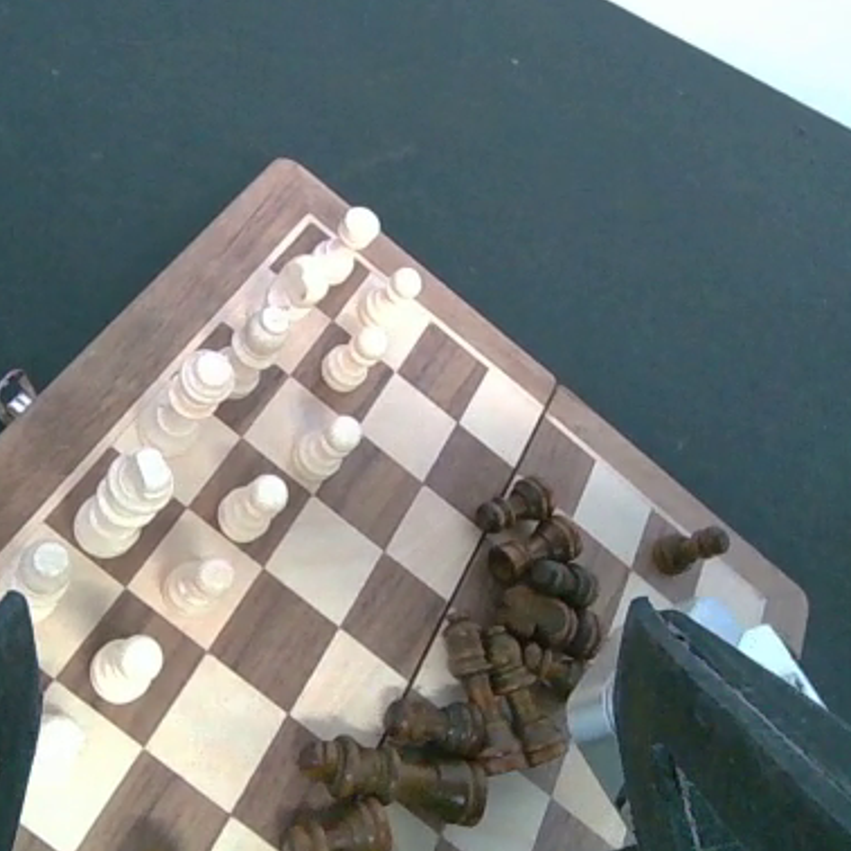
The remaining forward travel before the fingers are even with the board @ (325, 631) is 13 cm.
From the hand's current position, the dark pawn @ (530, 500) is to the right.
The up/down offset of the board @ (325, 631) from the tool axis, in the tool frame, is 12 cm down.
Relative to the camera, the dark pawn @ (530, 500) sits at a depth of 31 cm.
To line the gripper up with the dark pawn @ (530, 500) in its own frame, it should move 7 cm right and 11 cm down.
